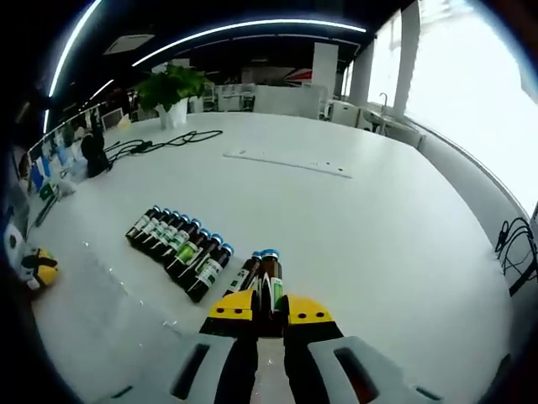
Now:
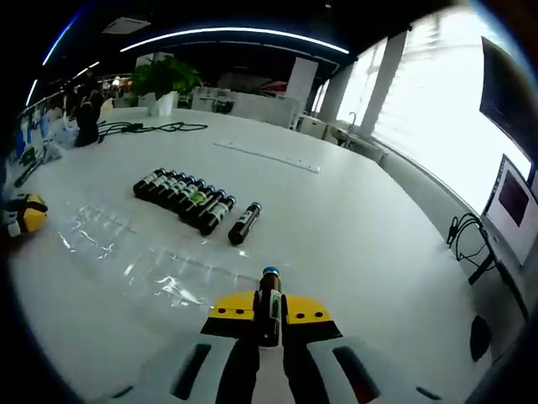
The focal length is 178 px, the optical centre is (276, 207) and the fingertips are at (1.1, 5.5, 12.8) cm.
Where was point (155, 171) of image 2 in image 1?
[148, 211]
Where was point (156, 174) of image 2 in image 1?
[148, 217]
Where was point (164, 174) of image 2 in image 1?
[155, 216]
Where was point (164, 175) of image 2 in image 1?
[155, 217]
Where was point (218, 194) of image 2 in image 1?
[212, 242]
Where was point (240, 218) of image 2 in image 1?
[239, 274]
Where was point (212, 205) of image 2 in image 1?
[201, 263]
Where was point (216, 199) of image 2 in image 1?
[207, 252]
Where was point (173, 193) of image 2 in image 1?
[162, 244]
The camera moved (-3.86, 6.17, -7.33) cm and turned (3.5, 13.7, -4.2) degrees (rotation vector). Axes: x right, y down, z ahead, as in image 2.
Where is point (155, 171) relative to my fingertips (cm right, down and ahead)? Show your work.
In image 1: (148, 211)
Lens distortion: too large to triangulate
Estimated depth ≈ 23.7 cm
Right of the camera ≈ -19.6 cm
Down from the camera ≈ -5.8 cm
Offset = (right, down, depth) − fingertips = (-19.6, -5.8, 23.7) − (1.1, 5.5, 12.8) = (-20.7, -11.3, 10.9) cm
Would the fingertips close on that exact spot? no
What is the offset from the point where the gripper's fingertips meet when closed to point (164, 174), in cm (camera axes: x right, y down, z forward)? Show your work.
In image 1: (155, 216)
Lens distortion: large, but it has little effect on this depth
Corrected for the turn = (155, 216) rotated by (-3.5, -13.7, 4.2) degrees = (77, 218)
Parallax in x = 77 − 164 = -87 px
Pixels from centre = 77 − 276 = -199 px
Depth = (focal length × move right − pixels from centre × move ahead) ÷ parallax = (178 × (-3.86) − (-199) × (-7.33)) ÷ (-87) = (-687.08 − 1458.67) ÷ (-87) = -2145.75 ÷ (-87) = 24.7 cm
Right of the camera ≈ -18.4 cm
Down from the camera ≈ -5.3 cm
Offset = (right, down, depth) − fingertips = (-18.4, -5.3, 24.7) − (1.1, 5.5, 12.8) = (-19.5, -10.8, 11.9) cm
Would the fingertips close on that exact spot? no
